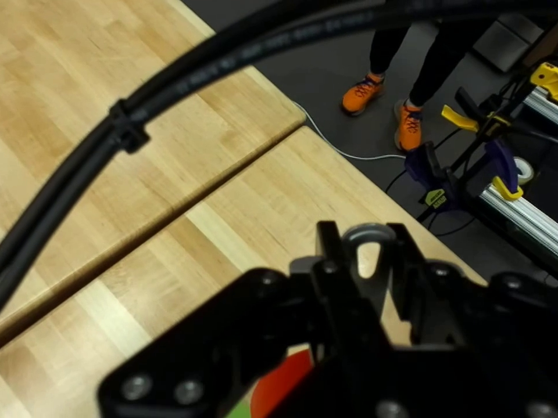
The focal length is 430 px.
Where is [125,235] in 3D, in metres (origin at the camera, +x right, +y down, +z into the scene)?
(-0.153, 0.026, 0.429)

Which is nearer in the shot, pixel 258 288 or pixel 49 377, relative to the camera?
pixel 258 288

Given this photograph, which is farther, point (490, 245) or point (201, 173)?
point (490, 245)

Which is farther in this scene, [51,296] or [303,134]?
[303,134]

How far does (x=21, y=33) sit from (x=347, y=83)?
5.597ft

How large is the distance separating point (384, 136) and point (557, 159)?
1.279 metres

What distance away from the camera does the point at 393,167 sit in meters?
1.869

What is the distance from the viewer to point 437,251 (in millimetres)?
495

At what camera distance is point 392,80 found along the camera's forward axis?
2132mm

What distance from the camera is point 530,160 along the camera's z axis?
0.682m

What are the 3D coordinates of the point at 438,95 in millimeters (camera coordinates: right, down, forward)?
(818, -583, 2171)

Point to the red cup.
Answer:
(281, 385)

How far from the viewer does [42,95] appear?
19.10 inches

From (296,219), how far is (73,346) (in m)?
0.247

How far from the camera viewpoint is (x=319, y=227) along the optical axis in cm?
16.1

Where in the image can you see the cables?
[240,58]

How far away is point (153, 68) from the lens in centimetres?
53.4

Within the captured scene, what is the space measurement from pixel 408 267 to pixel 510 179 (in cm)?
53.6

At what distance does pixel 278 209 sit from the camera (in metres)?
0.476
